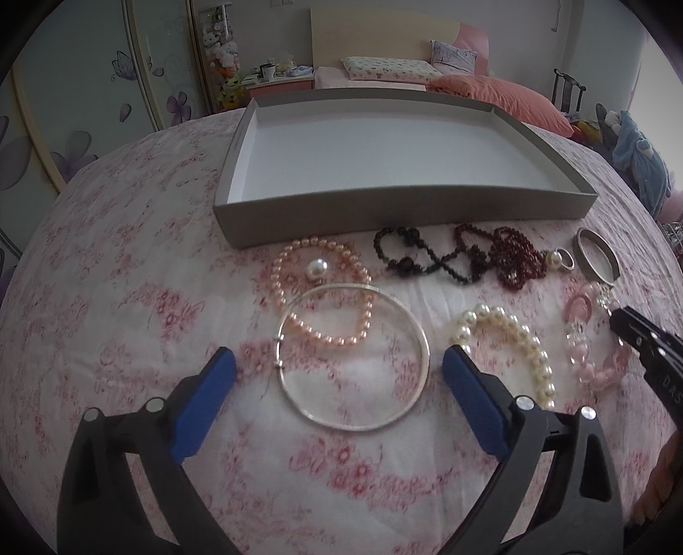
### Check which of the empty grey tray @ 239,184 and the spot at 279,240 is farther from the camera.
empty grey tray @ 239,184

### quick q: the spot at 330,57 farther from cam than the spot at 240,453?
yes

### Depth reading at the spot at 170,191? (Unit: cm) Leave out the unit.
19.1

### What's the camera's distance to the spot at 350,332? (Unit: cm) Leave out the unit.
12.1

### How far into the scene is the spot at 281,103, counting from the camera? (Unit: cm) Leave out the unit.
24.4

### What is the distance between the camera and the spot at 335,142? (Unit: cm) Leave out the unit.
22.0

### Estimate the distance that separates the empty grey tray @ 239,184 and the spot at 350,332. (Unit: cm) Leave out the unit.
13.3

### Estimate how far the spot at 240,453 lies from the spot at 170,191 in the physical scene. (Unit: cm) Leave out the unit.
21.6

